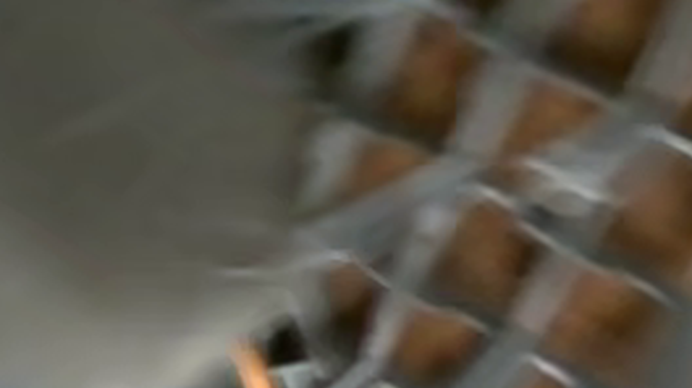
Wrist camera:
dist the surface at (614, 35) to the surface at (423, 276)?
about 3.5 in

Compute the depth of the surface at (685, 45) in camera coordinates.
about 8.5 in

Compute the norm of the vector from the surface at (365, 132) to the surface at (258, 349).
about 3.3 in

How far off is the surface at (530, 292) from the surface at (255, 349)?
about 3.7 in

Does the surface at (255, 349) lie farther from the camera than the surface at (614, 35)? Yes or no?
yes

